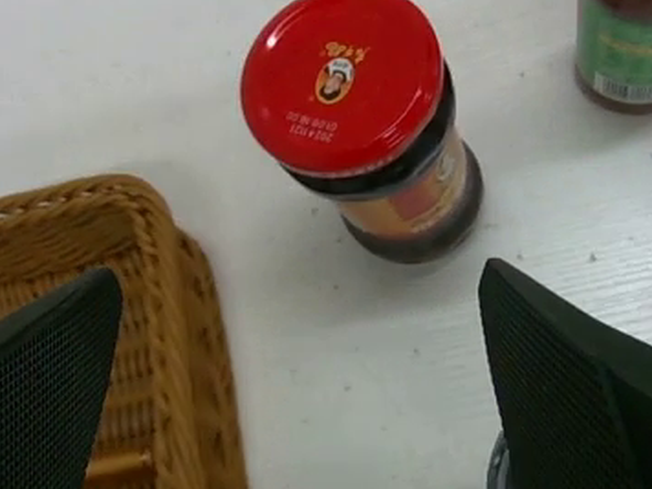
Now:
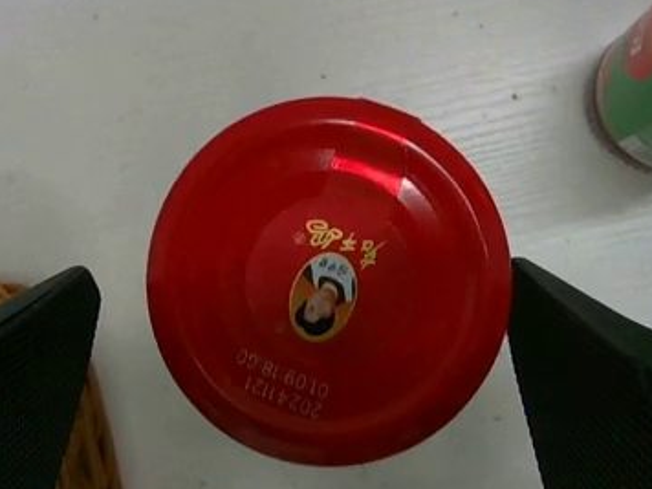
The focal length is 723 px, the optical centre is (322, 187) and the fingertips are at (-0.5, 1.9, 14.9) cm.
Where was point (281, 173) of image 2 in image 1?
[313, 20]
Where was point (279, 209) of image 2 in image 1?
[313, 40]
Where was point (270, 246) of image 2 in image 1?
[307, 59]
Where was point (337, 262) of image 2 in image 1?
[342, 62]
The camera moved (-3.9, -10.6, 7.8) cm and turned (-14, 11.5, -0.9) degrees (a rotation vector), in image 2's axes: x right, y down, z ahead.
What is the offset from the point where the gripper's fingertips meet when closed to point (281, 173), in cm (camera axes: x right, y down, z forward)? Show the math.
In image 1: (313, 20)
Lens distortion: small
Corrected for the turn = (313, 20) rotated by (14, -11.5, 0.9) degrees = (161, -190)
Disparity in y = -190 − 173 = -363 px
Pixels from centre = -190 − 187 = -377 px
Depth = (focal length × move down − pixels from centre × move ahead) / disparity = (723 × (-10.6) − (-377) × 7.8) / (-363) = (-7663.8 − (-2940.6)) / (-363) = -4723.2 / (-363) = 13.0 cm
Right of the camera = (x − centre x) × depth / focal length = (281 − 322) × 13.0 / 723 = -0.7 cm
Down from the camera = (y − centre y) × depth / focal length = (173 − 187) × 13.0 / 723 = -0.3 cm
Offset = (right, down, depth) − fingertips = (-0.7, -0.3, 13.0) − (-0.5, 1.9, 14.9) = (-0.2, -2.2, -1.9) cm
Between the fingers? no
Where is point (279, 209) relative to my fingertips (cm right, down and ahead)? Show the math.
In image 1: (313, 40)
Lens distortion: small
Corrected for the turn = (313, 40) rotated by (14, -11.5, 0.9) degrees = (162, -166)
Disparity in y = -166 − 209 = -375 px
Pixels from centre = -166 − 187 = -353 px
Depth = (focal length × move down − pixels from centre × move ahead) / disparity = (723 × (-10.6) − (-353) × 7.8) / (-375) = (-7663.8 − (-2753.4)) / (-375) = -4910.4 / (-375) = 13.1 cm
Right of the camera = (x − centre x) × depth / focal length = (279 − 322) × 13.1 / 723 = -0.8 cm
Down from the camera = (y − centre y) × depth / focal length = (209 − 187) × 13.1 / 723 = 0.4 cm
Offset = (right, down, depth) − fingertips = (-0.8, 0.4, 13.1) − (-0.5, 1.9, 14.9) = (-0.3, -1.5, -1.8) cm
Between the fingers? no
